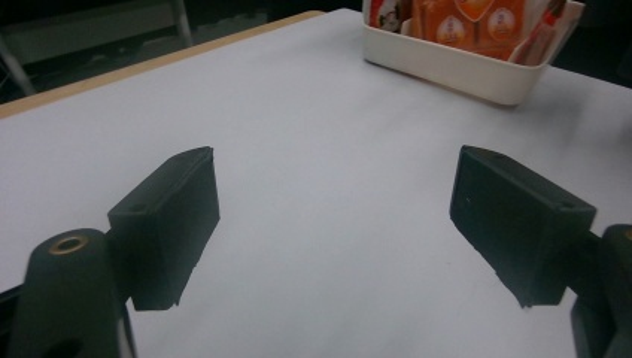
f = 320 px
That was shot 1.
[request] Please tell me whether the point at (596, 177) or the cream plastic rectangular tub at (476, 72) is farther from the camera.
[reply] the cream plastic rectangular tub at (476, 72)
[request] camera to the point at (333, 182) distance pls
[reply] ~10.9in
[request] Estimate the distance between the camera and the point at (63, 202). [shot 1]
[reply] ~9.8in
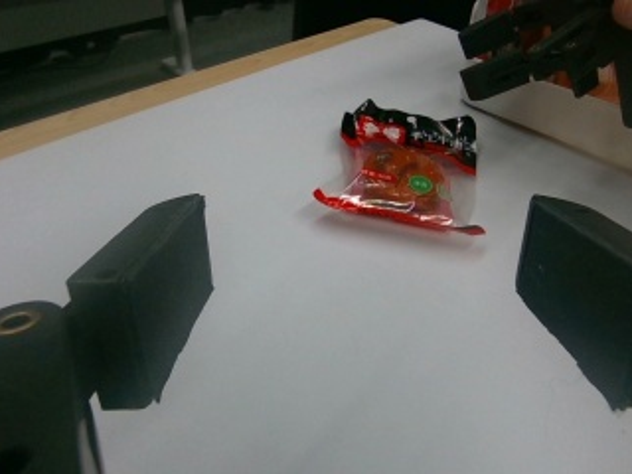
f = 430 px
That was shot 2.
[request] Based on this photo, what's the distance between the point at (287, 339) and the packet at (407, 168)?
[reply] ~6.1in
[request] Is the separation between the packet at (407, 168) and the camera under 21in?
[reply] yes
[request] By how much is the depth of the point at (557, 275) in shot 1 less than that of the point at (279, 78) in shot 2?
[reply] 14.8in
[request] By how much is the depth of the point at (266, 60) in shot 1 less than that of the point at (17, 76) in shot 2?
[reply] 52.4in
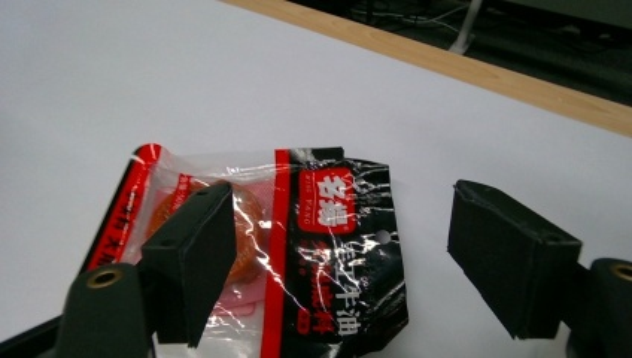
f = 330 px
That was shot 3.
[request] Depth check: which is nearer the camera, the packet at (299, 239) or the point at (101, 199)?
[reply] the packet at (299, 239)
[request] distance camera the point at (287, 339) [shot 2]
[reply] ~9.1in
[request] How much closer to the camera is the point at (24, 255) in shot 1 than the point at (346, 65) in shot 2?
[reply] 10.5in
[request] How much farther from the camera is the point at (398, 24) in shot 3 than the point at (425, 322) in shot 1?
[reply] 58.1in
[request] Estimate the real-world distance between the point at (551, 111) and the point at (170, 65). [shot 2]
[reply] ~72.2in
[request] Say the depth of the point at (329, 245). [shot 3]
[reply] ~6.6in
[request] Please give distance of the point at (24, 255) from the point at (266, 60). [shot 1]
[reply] ~13.6in
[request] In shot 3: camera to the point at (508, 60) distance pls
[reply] ~58.2in
